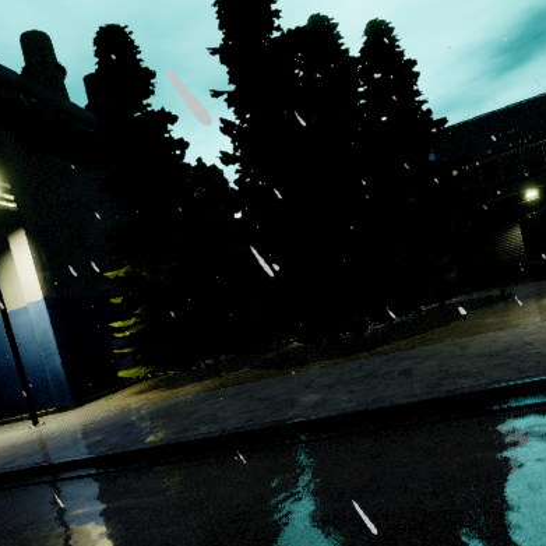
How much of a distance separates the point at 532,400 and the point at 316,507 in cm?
377

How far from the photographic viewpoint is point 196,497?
19.4 feet

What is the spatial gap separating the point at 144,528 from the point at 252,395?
19.6 feet

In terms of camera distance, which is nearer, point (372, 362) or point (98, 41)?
point (372, 362)

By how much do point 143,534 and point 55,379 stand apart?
55.6ft

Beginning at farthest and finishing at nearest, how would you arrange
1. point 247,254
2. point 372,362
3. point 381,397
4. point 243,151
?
point 243,151, point 247,254, point 372,362, point 381,397

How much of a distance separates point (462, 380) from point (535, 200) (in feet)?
80.5

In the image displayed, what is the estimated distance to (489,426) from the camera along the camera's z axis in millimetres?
5994

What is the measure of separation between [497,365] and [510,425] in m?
2.52

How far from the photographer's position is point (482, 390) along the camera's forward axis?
684 centimetres

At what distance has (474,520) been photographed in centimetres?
385

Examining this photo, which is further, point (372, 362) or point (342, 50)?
point (342, 50)

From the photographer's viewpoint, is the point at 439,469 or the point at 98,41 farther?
the point at 98,41

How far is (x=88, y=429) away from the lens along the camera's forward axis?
12.3 meters

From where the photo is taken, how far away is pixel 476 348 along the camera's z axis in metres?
10.2

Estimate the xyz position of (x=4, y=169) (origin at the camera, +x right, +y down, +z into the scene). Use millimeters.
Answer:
(-11990, -4457, 20427)

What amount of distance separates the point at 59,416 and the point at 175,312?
681cm

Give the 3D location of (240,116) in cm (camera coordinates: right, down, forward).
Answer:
(-130, -600, 1862)

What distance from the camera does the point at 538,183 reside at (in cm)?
2771

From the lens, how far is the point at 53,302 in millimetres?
20502

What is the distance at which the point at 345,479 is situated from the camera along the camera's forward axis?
5.36 metres

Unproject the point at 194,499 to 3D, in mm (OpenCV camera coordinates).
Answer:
(-1103, 3197, 5884)

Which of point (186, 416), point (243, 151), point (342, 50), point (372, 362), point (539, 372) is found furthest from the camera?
point (243, 151)
